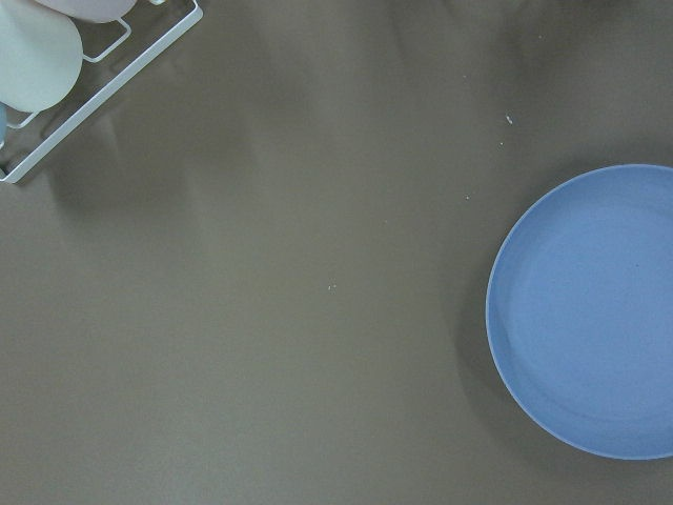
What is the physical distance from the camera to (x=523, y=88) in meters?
0.401

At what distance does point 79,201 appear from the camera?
428 mm

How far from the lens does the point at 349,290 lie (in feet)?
1.353

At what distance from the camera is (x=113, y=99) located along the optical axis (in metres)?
0.425

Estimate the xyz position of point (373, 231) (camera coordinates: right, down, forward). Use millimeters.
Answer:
(31, -20, 411)

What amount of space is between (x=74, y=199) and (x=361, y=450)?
1.082 feet

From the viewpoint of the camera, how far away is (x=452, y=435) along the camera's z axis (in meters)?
0.408

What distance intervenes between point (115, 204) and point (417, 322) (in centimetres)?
28.0

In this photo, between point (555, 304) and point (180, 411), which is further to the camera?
point (180, 411)

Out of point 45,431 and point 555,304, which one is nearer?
point 555,304

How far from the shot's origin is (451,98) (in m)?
0.405

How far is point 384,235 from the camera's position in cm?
41.0

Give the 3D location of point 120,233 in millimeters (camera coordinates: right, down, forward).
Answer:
(-188, -19, 425)

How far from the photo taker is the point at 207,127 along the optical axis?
419mm

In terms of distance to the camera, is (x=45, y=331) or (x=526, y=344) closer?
(x=526, y=344)

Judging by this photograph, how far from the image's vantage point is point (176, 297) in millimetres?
423

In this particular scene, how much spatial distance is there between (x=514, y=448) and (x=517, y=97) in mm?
290

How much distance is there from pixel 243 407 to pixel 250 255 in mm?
131

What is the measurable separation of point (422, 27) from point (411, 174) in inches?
4.79

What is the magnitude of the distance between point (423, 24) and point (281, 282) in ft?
0.806

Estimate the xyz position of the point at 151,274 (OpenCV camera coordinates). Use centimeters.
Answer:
(-16.0, 1.6, 42.4)
